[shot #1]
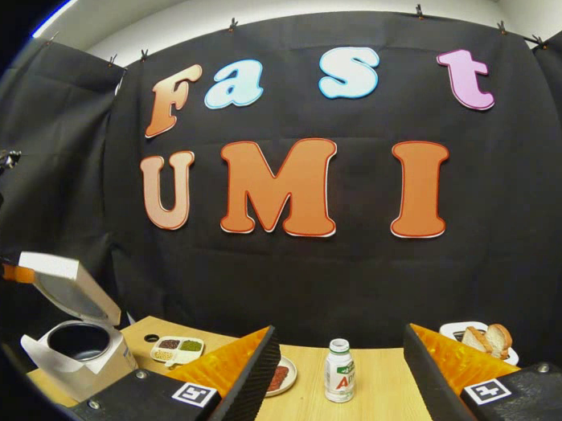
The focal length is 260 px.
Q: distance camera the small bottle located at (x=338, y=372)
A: approximately 0.377 metres
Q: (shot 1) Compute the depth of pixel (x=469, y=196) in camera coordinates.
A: approximately 0.556 metres
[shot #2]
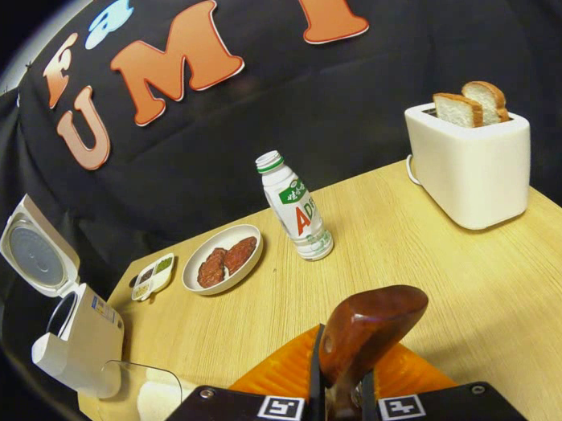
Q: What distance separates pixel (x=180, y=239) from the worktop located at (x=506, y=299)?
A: approximately 0.915 metres
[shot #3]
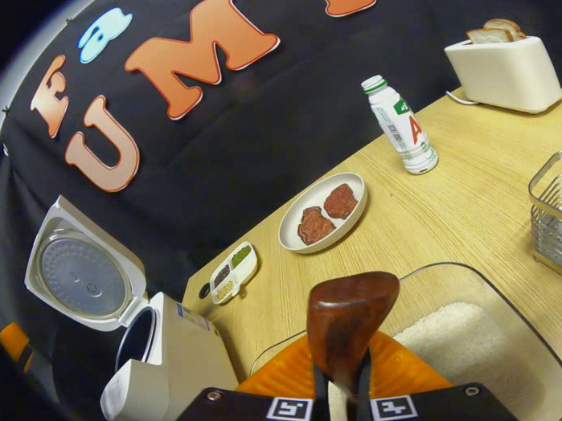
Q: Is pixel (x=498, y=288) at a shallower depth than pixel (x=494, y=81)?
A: yes
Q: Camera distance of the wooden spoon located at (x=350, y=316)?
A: approximately 0.074 metres
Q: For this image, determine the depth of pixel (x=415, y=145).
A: approximately 0.346 metres
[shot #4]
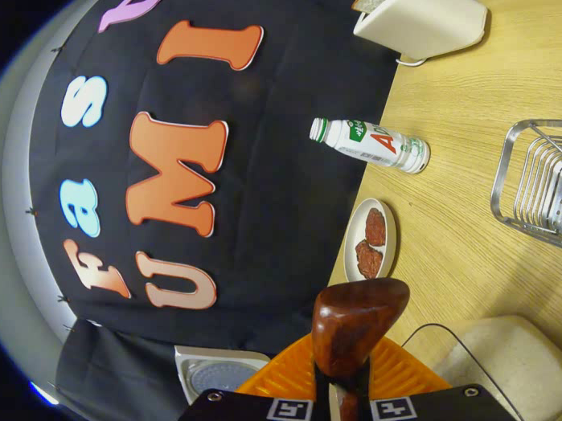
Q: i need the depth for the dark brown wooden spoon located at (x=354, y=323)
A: approximately 0.073 metres
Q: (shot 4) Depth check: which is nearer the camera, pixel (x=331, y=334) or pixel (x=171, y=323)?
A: pixel (x=331, y=334)
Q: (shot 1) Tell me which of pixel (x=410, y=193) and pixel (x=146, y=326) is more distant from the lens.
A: pixel (x=146, y=326)
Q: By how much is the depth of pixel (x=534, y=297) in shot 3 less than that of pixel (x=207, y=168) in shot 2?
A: 0.554 metres
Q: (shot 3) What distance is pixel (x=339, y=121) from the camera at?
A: approximately 0.631 metres
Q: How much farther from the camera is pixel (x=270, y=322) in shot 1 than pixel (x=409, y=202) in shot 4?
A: 0.367 metres
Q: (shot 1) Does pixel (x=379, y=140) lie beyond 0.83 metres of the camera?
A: no
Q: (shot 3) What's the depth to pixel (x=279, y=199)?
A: approximately 0.774 metres
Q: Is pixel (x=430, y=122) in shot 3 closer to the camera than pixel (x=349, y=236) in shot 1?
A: yes
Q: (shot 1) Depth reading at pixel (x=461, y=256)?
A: approximately 0.569 metres
